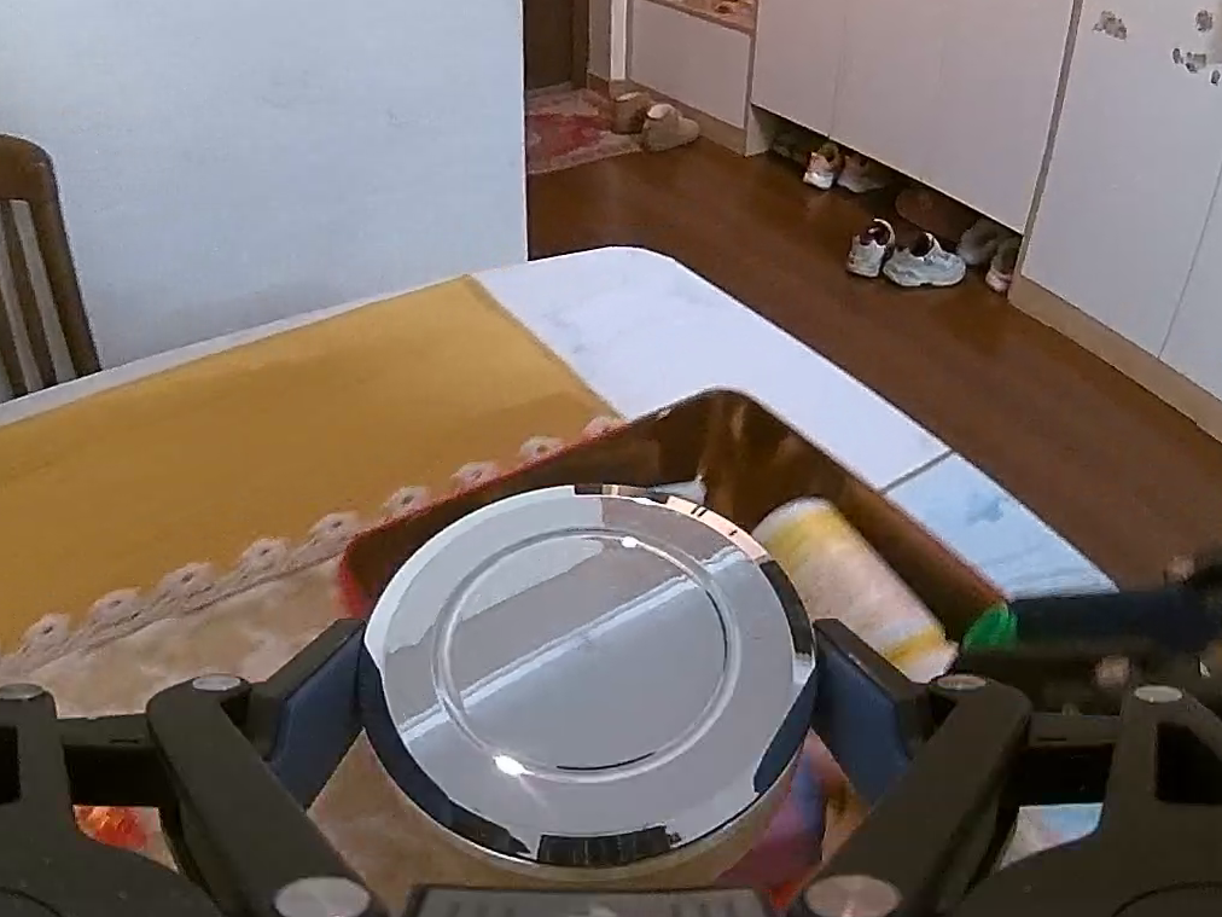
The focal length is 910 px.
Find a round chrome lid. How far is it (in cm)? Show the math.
Pixel: (589, 674)
Endpoints: (360, 677), (812, 677)
Span in the image = 812 - 360 = 452 px
Real span ≈ 6.8 cm
Depth = focal length * real span / span in the image = 910 * 6.8 / 452 = 13.7 cm
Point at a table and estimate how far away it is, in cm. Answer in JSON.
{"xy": [720, 328], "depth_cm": 52.7}
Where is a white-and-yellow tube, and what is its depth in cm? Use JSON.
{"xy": [859, 587], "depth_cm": 29.9}
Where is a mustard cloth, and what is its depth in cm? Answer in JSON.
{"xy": [116, 460], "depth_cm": 41.4}
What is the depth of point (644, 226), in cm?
230.7
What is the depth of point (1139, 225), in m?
1.622
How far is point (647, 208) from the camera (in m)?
2.394
